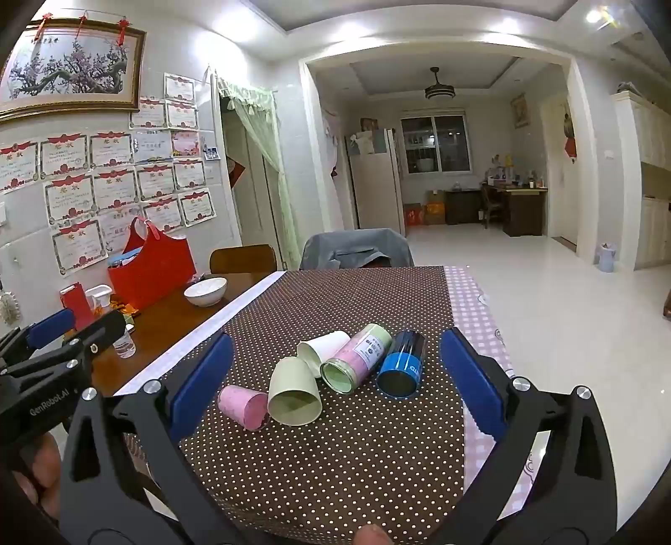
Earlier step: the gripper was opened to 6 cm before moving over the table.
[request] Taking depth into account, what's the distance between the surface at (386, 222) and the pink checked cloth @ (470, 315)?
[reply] 3.87 m
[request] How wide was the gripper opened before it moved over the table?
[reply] The gripper was opened to 6 cm.
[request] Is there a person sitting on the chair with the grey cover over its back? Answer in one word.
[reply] No
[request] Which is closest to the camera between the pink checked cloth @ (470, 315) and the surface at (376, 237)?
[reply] the pink checked cloth @ (470, 315)
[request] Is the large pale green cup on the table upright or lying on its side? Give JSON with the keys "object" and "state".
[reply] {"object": "large pale green cup", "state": "lying on its side"}
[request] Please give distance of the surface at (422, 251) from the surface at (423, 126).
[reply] 3.07 m
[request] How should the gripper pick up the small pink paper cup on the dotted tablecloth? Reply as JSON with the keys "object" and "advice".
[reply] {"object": "small pink paper cup", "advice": "Grip it lightly around the sides so it isn't crushed, and keep clear of the other cups beside it."}
